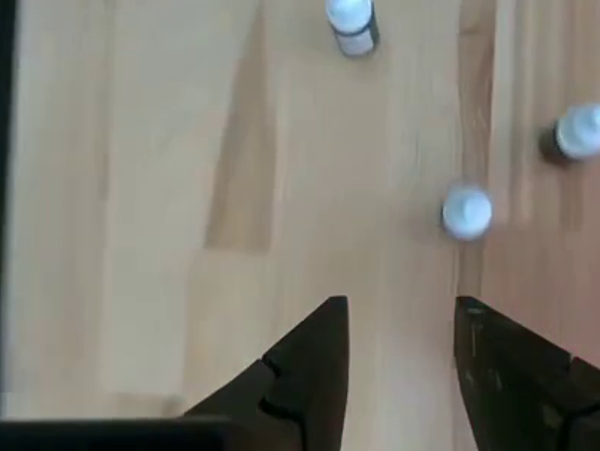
What's the depth of pixel (555, 36) in this frame, in metres?
approximately 0.195 m

Tell me how far into the scene pixel (86, 222) sits, measured from the camera. (Unit: metres)
approximately 0.249 m

Pixel (103, 277) is how far from the camera, in metres?
approximately 0.249 m

